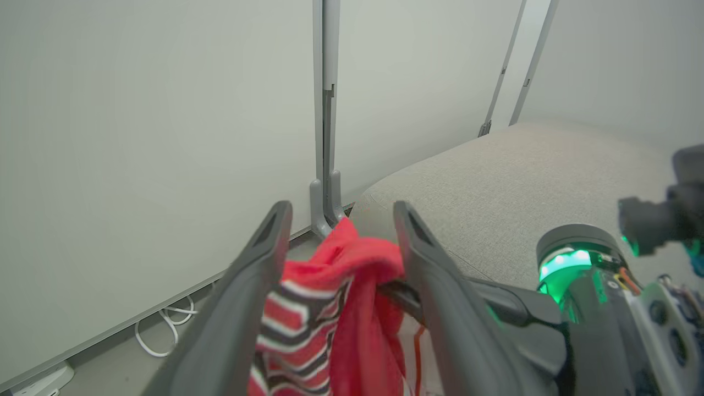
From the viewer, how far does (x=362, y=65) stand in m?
0.719

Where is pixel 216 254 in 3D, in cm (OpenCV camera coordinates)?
(-32.9, 16.0, 65.8)

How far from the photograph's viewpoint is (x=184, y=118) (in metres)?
0.487

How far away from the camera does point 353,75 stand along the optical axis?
71.7 centimetres

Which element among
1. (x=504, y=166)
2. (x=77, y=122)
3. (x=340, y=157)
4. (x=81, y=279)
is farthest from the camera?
(x=340, y=157)

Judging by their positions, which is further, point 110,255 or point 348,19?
point 348,19

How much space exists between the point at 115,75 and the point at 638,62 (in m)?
1.510

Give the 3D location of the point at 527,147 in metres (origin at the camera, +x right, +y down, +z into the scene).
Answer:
(0.476, -0.113, 0.712)

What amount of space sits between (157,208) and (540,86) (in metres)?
1.477

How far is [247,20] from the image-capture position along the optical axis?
1.612 ft

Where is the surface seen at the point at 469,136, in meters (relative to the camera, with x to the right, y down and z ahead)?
(0.609, -0.271, 1.362)

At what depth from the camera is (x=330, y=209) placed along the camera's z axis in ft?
2.894

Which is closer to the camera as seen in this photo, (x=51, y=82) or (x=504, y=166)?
(x=51, y=82)

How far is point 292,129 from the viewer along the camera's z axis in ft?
2.154

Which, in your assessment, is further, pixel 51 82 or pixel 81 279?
pixel 81 279

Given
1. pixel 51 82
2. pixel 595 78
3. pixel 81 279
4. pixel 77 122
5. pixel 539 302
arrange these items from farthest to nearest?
pixel 595 78 > pixel 81 279 > pixel 77 122 > pixel 51 82 > pixel 539 302

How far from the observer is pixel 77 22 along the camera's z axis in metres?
0.344

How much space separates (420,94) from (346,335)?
0.942 metres

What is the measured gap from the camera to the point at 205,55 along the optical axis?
0.470 m

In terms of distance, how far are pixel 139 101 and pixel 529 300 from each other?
56.3 cm

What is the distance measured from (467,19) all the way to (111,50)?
1013 mm

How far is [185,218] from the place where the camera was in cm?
56.7

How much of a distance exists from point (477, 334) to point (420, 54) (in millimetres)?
935
